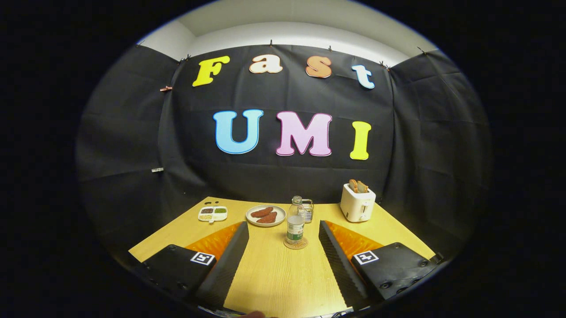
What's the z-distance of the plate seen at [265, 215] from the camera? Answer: 69.4 centimetres.
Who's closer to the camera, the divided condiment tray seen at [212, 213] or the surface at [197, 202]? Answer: The divided condiment tray seen at [212, 213].
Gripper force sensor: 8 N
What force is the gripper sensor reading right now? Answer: The gripper force sensor reads 8 N.
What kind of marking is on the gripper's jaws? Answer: Each jaw has a square black-and-white marker on it.
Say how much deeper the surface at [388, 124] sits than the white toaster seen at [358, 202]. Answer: 35.0 centimetres.
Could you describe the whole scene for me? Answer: A light wooden table holds a white toaster with something sticking out of the top, a plate of reddish-brown food, some glassware and a small white divided dish. Black fabric hangs behind it, with big colourful letters spelling "Fast UMI". A dark gripper with orange parts reaches in from the bottom of the view.
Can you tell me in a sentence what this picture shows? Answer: A fisheye view shows a two-jawed gripper over a wooden table with a toaster, a plate of food and some glassware, in front of a black curtain with colourful letters.
